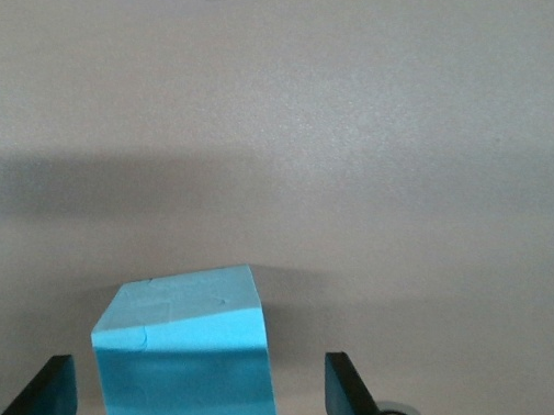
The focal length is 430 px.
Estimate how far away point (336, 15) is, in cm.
19.3
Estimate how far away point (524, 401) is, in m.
0.218
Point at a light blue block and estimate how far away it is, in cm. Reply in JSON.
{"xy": [179, 340], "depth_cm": 14.8}
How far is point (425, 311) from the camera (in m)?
0.211
